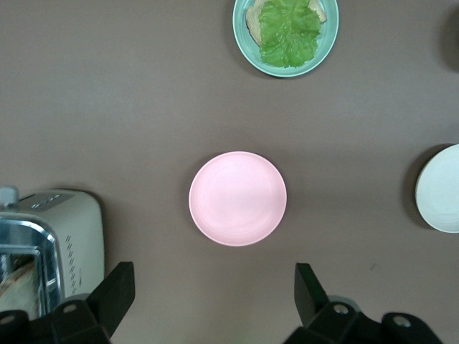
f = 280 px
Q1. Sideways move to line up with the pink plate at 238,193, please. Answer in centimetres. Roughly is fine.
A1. Right: 2 cm

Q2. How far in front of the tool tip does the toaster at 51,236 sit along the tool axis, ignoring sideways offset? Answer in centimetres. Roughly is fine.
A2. Approx. 24 cm

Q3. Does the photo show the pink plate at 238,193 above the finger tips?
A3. Yes

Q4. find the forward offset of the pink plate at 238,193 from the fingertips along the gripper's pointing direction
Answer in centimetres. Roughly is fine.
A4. Approx. 41 cm

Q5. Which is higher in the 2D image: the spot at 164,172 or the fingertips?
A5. The spot at 164,172

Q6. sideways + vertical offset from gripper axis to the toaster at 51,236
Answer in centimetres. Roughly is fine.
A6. Left: 25 cm / down: 5 cm

